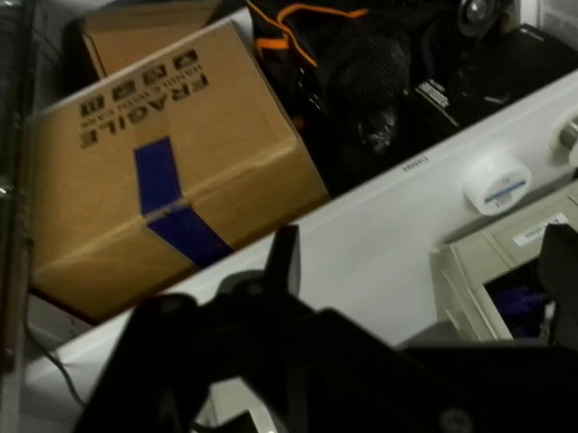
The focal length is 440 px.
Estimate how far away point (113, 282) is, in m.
0.489
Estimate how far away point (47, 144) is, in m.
0.575
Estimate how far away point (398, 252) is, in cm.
49.6
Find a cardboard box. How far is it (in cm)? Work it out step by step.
Pixel: (110, 187)
Endpoints: (32, 236), (281, 105)
Apparent size = √((281 − 32)² + (236 − 105)²) = 281 px
Actual size ≈ 30.7 cm
Distance from the camera = focal length × actual size ÷ apparent size = 440 × 30.7 ÷ 281 = 48.1 cm
